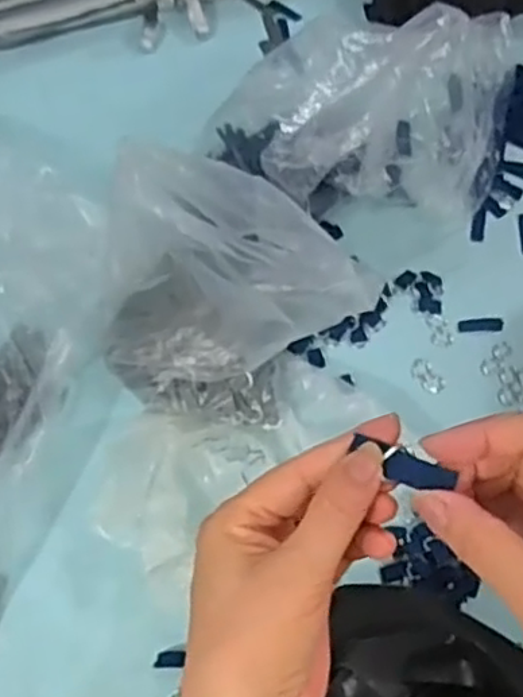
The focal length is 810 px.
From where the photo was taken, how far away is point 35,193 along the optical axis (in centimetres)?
76.0

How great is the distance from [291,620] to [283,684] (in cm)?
2.4

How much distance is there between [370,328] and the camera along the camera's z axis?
743mm

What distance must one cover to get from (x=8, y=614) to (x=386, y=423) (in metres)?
0.440

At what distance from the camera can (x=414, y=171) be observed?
0.761 metres

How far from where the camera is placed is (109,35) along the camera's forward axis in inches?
36.06

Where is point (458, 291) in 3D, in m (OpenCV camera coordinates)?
(0.185, -0.053, 0.753)

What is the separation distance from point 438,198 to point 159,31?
37.8cm

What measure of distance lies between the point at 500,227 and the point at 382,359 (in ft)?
0.608

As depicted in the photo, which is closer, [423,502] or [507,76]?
[423,502]

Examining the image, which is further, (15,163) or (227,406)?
(15,163)

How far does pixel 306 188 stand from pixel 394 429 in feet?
1.317

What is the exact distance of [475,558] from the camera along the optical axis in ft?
0.994

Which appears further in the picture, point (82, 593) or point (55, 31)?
point (55, 31)

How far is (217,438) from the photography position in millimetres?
674

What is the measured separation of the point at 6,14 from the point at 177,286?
0.455m

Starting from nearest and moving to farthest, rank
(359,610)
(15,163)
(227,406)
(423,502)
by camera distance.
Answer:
1. (423,502)
2. (359,610)
3. (227,406)
4. (15,163)

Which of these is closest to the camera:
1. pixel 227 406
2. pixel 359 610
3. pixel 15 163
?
pixel 359 610

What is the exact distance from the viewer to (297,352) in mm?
730

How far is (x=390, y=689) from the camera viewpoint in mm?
553

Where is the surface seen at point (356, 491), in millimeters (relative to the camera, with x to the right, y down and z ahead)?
(37, 56, 316)

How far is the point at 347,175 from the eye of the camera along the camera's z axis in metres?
0.759

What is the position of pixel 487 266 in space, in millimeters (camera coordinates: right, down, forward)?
(216, -78, 766)
